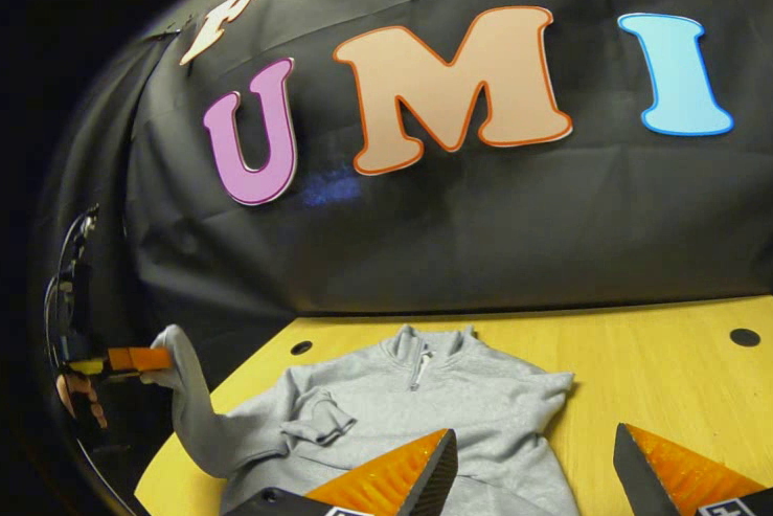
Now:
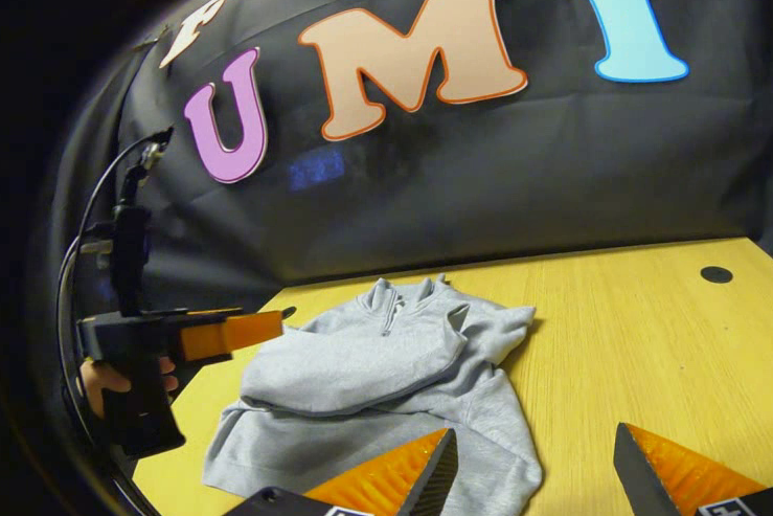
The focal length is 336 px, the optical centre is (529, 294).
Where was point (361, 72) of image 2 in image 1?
[399, 101]
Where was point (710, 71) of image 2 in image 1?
[754, 125]
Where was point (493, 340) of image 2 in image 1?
[535, 408]
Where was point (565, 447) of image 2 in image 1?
[607, 509]
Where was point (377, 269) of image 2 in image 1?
[400, 311]
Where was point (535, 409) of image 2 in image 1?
[576, 476]
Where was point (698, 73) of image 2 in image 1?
[742, 127]
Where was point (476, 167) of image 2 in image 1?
[514, 216]
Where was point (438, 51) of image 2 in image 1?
[483, 86]
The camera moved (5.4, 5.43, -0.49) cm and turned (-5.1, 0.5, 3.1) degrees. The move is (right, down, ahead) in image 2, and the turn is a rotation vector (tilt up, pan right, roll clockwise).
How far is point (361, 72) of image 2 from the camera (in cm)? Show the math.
In image 1: (399, 101)
Lens distortion: too large to triangulate
Depth ≈ 43.0 cm
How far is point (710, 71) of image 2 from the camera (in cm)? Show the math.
In image 1: (754, 125)
Lens distortion: too large to triangulate
Depth ≈ 41.4 cm
